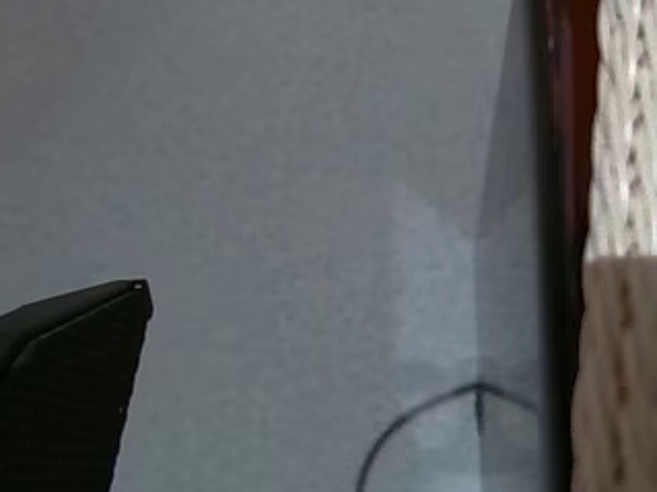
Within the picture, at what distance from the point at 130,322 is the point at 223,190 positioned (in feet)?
1.866

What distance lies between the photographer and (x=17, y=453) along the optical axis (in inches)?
3.23

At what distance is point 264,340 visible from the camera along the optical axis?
63.1cm

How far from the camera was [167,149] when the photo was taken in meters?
0.698

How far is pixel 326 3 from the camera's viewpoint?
2.236 ft

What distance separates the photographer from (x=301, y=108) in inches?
26.24

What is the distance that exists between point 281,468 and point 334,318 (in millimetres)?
117

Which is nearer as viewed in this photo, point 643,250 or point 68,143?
point 643,250

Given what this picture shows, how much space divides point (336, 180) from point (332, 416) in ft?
0.602

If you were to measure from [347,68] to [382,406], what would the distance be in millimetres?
273

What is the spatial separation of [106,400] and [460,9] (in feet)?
1.944

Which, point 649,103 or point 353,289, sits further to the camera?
point 353,289

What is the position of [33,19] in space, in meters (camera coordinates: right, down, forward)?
(-0.277, -0.215, 0.781)

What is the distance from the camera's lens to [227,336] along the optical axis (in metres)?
0.641

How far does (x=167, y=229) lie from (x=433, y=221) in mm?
223

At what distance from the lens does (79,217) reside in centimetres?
70.8

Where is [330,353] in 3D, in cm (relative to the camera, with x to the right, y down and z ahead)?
(0.2, 8.1, 61.2)

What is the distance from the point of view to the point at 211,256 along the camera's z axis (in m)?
0.661

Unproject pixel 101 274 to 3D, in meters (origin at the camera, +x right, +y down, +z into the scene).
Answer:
(-0.187, 0.024, 0.688)

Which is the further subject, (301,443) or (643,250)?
(301,443)

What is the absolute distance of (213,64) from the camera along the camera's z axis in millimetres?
704
